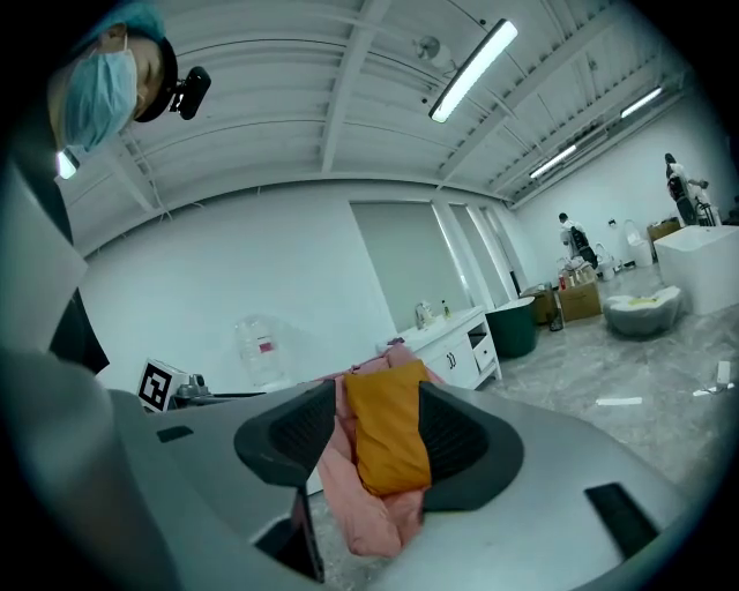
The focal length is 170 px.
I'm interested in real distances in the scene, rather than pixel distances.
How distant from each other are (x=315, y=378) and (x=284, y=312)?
61.6 cm

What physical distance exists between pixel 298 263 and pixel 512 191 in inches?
210.09

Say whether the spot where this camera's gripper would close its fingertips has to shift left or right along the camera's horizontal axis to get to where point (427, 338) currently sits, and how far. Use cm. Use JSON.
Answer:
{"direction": "right", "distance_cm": 41.5}

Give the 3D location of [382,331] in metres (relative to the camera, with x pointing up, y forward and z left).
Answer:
(-0.346, 1.670, -0.104)

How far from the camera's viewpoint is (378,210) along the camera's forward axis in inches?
88.38

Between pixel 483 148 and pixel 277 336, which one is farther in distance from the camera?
pixel 483 148

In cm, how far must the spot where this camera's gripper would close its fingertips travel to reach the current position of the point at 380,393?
68.3

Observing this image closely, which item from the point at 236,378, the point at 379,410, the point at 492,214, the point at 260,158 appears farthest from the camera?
the point at 492,214

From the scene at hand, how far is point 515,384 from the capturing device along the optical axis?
1283mm

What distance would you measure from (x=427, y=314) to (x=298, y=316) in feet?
4.232

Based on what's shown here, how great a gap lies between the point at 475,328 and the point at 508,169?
369.2 centimetres

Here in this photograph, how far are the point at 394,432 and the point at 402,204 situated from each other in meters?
2.731

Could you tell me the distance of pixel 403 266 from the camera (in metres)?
2.145

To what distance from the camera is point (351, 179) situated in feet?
6.637

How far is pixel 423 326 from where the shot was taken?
1811 millimetres

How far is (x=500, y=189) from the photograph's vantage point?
10.408ft

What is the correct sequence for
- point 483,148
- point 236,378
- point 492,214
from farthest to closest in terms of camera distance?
point 492,214, point 483,148, point 236,378

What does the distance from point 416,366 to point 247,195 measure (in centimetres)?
221.0

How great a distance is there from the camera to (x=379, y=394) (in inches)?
26.88

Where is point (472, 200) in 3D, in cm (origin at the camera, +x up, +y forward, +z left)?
(205.7, 315.1, -215.4)

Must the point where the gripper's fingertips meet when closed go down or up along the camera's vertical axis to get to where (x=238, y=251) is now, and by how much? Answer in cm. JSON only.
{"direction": "up", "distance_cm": 47.0}

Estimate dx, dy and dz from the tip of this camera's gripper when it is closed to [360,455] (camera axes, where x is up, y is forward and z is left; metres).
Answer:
(-0.546, 0.414, 0.035)

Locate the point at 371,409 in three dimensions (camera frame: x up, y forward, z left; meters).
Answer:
(-0.465, 0.644, 0.003)

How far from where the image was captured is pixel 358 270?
1.735m

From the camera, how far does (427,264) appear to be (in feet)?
7.588

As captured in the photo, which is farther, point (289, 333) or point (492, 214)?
point (492, 214)

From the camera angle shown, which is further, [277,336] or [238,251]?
[238,251]
